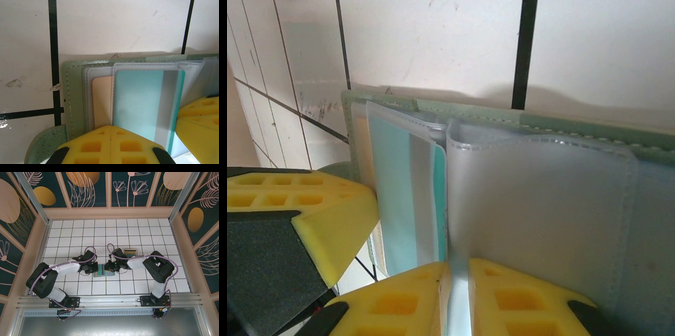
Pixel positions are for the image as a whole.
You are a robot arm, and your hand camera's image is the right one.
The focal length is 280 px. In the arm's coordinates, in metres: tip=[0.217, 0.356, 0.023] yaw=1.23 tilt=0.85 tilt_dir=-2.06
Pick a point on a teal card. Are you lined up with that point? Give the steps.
Teal card: pixel (395, 182)
Spot straight below the gripper: (461, 270)
Error right in the image ≈ -0.038 m
Error up in the image ≈ 0.023 m
Image right, in the arm's axes = (cos(yaw), sin(yaw)) = (cos(1.23), sin(1.23)) = (0.334, 0.942)
Image up, in the arm's axes = (-sin(yaw), cos(yaw)) = (-0.942, 0.334)
Move = error right * image right + error up * image up = -0.038 * (0.334, 0.942) + 0.023 * (-0.942, 0.334) = (-0.034, -0.028) m
Goal = tip + move = (0.217, 0.356) + (-0.034, -0.028) = (0.183, 0.328) m
Distance to move = sqrt((-0.034)^2 + (-0.028)^2) = 0.044 m
Lined up (within 0.02 m)? 0.044 >= 0.02, so no
